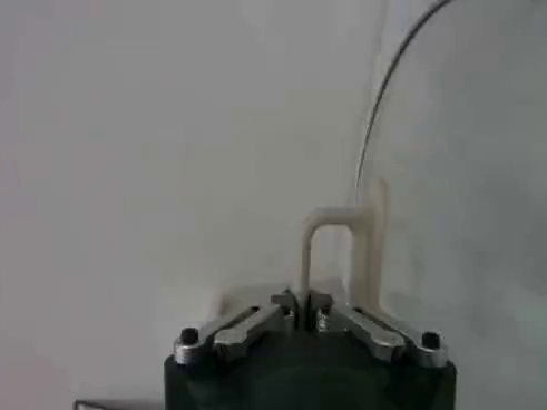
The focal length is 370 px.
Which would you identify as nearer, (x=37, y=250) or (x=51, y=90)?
(x=51, y=90)

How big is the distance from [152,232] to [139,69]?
10.08 inches

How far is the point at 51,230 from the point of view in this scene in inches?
24.26

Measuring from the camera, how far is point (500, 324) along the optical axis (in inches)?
9.34

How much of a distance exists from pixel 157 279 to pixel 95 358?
0.223 m

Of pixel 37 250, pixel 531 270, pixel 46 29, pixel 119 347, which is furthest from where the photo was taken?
pixel 119 347

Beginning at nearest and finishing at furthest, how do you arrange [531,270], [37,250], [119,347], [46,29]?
1. [531,270]
2. [46,29]
3. [37,250]
4. [119,347]

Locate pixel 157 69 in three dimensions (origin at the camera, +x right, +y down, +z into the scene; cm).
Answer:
(-16.7, -19.5, 53.1)

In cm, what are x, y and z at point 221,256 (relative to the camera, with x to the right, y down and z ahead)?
(-9.0, 8.9, 63.6)

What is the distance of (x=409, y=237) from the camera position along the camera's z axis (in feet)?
1.267

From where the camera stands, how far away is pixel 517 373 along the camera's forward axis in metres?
0.220

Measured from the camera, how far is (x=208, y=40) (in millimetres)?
519

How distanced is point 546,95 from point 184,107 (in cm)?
45.6

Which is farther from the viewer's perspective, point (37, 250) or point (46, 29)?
point (37, 250)

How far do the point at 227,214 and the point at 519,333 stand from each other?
45.5 centimetres

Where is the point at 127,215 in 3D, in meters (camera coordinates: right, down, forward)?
(-0.240, 0.017, 0.608)

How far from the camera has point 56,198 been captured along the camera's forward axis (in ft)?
1.958

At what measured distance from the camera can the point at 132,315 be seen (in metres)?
0.677

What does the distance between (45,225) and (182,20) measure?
39.7 cm

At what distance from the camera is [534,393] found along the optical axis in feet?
0.678

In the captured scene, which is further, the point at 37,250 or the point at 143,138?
the point at 37,250

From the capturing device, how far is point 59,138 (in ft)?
1.849

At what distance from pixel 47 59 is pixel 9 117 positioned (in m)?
0.108
